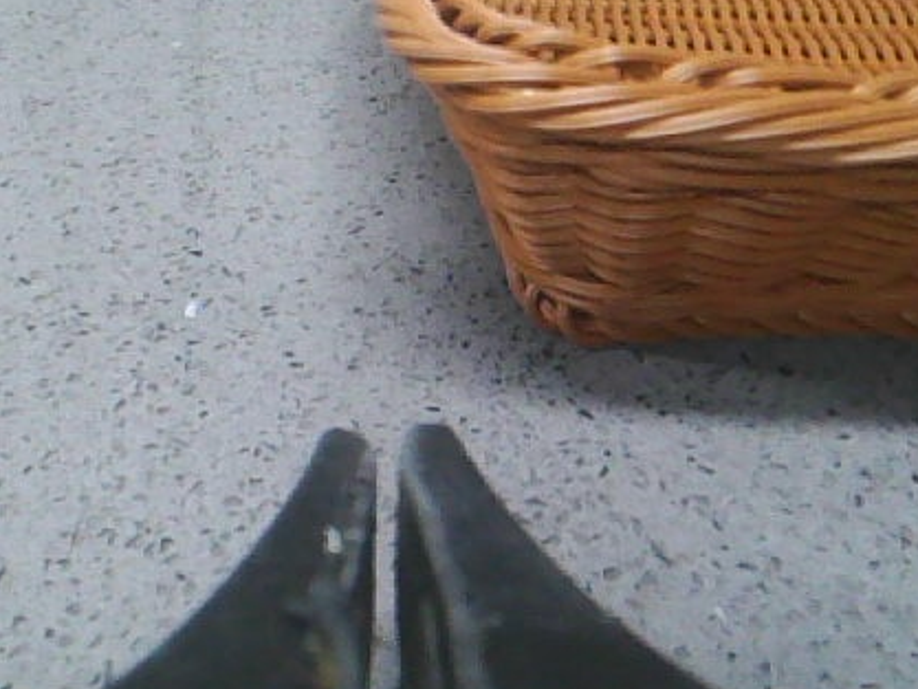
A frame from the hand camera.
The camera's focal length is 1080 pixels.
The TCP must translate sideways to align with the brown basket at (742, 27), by eleven centimetres right.
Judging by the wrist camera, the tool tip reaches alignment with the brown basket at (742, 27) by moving up.
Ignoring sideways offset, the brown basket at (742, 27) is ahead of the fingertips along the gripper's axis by twenty-two centimetres.
